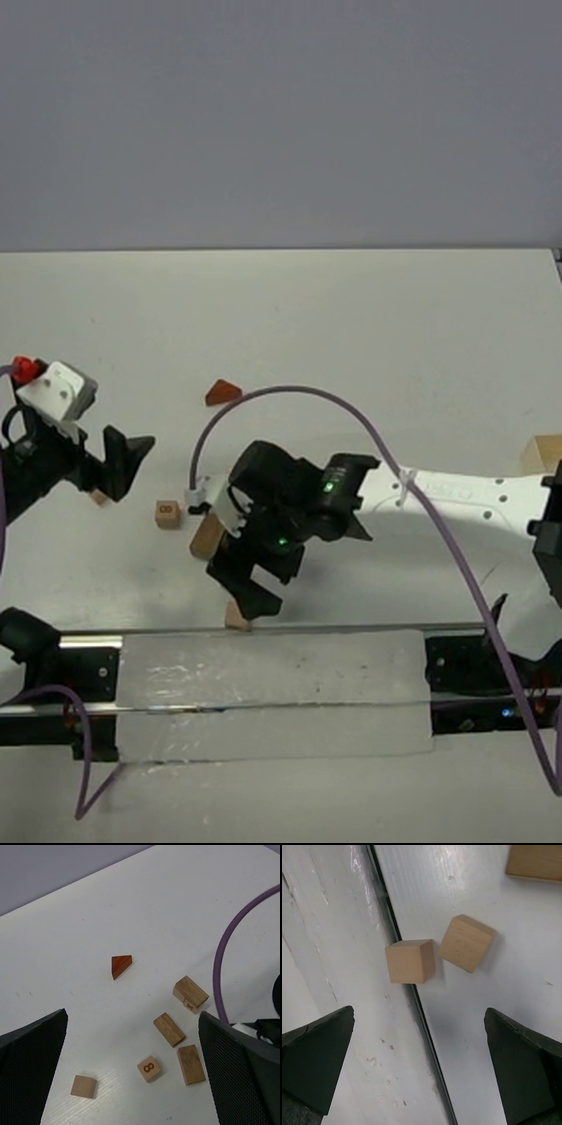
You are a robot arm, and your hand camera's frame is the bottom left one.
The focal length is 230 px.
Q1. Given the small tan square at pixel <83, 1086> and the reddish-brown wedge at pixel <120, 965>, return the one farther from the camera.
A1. reddish-brown wedge

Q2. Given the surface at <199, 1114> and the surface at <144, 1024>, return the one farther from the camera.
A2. surface at <144, 1024>

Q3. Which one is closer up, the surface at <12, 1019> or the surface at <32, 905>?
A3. surface at <12, 1019>

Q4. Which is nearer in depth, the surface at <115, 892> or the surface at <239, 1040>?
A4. surface at <239, 1040>

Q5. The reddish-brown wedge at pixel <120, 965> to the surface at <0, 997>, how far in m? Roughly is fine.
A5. 0.26

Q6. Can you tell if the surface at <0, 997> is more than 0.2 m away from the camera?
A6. Yes.

